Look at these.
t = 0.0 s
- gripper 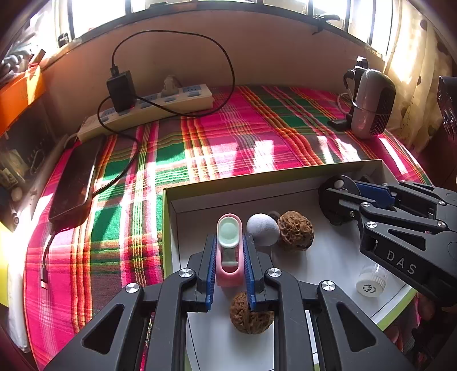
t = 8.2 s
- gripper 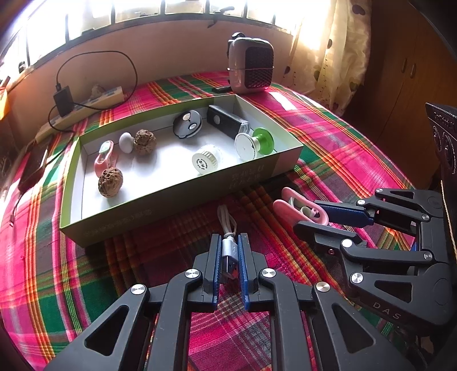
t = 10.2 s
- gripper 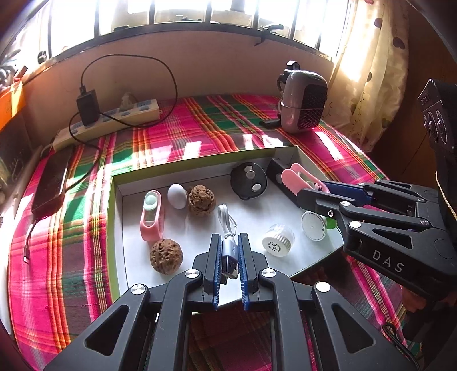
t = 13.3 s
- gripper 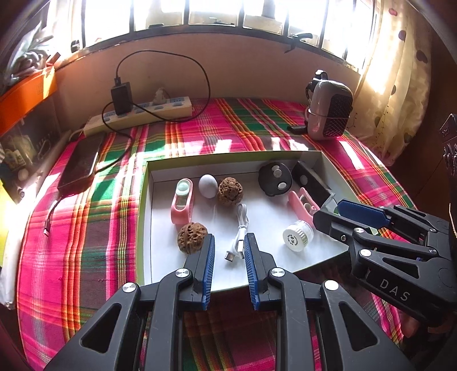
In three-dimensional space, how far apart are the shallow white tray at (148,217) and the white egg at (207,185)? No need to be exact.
approx. 7 cm

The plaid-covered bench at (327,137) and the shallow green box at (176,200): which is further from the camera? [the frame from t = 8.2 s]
the plaid-covered bench

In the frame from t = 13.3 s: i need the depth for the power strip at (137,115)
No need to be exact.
approx. 30 cm

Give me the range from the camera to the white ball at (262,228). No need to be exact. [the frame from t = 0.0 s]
approx. 12 cm

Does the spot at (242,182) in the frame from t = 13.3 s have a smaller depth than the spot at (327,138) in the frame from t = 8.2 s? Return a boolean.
true

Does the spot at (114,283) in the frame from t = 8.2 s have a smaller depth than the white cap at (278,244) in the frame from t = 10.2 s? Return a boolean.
true

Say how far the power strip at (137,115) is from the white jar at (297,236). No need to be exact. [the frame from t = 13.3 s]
approx. 36 cm

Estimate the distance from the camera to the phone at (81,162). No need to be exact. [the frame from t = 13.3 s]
approx. 21 cm

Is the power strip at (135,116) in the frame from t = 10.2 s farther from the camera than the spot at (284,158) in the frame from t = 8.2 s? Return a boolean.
true

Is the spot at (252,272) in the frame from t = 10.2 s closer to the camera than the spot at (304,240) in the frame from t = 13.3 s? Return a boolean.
true

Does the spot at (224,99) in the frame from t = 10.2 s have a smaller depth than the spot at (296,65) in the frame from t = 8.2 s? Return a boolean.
true

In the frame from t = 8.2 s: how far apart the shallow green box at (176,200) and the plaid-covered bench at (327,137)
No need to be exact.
approx. 27 cm

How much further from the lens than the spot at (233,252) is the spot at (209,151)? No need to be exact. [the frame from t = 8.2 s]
approx. 5 cm

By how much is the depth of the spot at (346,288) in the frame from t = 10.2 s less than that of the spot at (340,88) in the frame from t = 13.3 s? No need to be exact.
11 cm

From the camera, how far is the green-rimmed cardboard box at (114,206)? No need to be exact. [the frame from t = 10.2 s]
approx. 15 cm

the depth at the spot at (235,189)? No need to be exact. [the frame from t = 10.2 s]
approx. 20 cm

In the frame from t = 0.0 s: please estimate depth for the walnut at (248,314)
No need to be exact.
approx. 8 cm

